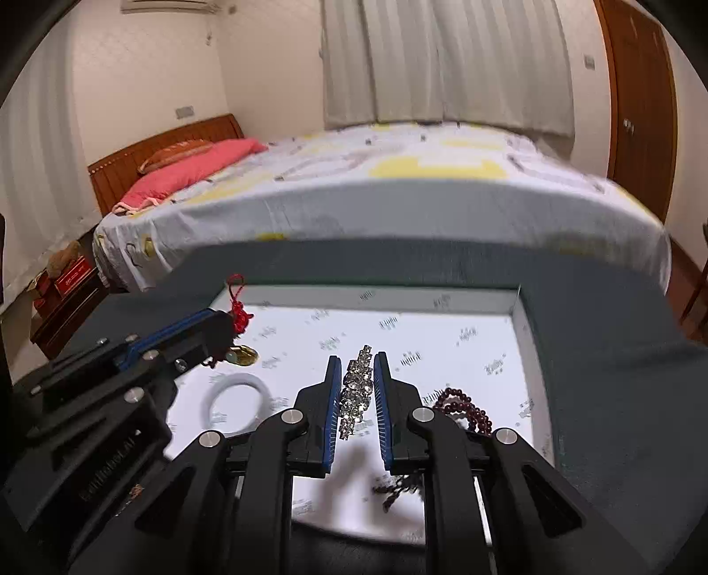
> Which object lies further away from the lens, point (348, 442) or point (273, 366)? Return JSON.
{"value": "point (273, 366)"}
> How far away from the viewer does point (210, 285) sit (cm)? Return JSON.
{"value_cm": 38.0}
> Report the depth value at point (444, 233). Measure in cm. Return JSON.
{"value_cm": 41.3}
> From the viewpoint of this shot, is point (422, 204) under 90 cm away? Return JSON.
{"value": true}
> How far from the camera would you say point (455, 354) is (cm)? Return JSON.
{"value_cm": 21.8}
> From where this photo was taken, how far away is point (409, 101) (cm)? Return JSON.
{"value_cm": 133.4}
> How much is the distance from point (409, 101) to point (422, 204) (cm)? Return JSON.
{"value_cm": 141.9}
